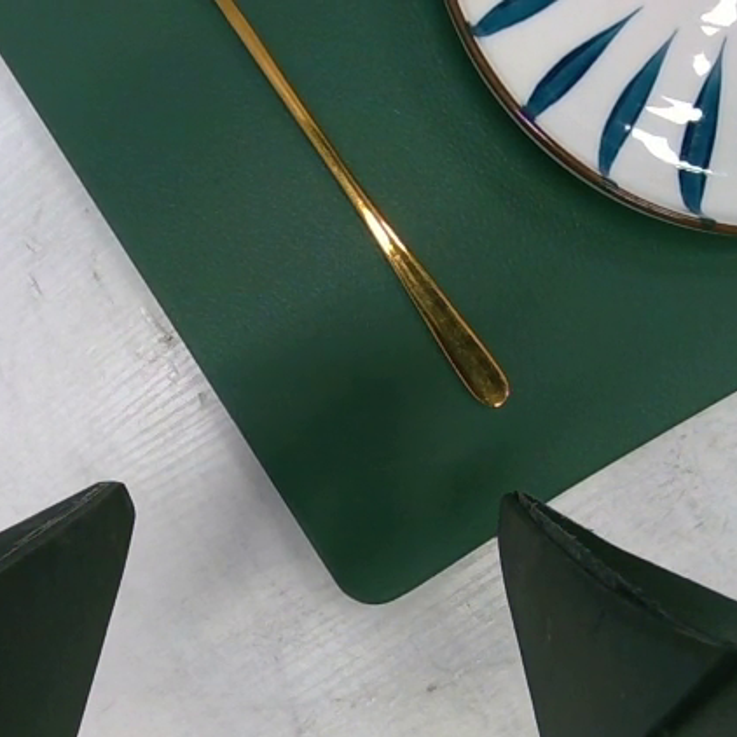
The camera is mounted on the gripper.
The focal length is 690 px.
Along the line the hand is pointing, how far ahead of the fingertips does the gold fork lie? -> ~70 millimeters
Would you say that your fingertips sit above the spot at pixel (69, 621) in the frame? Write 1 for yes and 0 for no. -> 1
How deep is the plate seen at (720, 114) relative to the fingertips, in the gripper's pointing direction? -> ~115 millimeters
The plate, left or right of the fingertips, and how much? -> 115 millimeters to the right
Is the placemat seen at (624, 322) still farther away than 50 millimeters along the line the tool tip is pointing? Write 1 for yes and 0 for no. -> 1
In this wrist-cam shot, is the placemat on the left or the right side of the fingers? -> Right
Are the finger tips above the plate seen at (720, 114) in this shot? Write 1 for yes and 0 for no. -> 0
